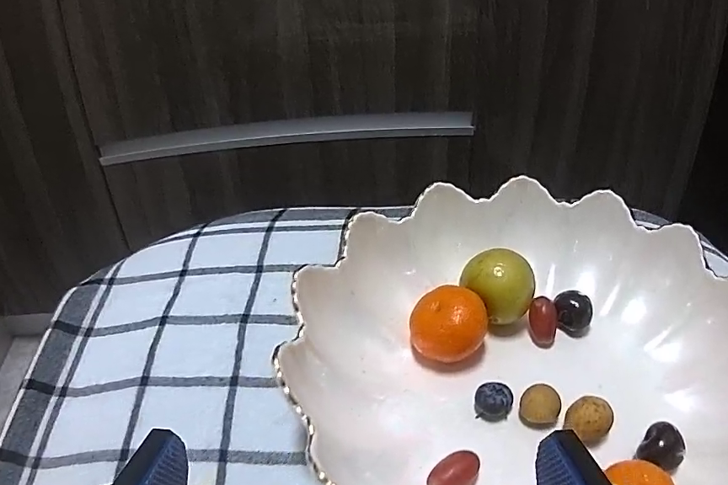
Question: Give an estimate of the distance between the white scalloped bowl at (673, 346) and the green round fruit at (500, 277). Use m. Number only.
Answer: 0.124

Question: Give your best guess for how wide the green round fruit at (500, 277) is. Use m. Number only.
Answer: 0.046

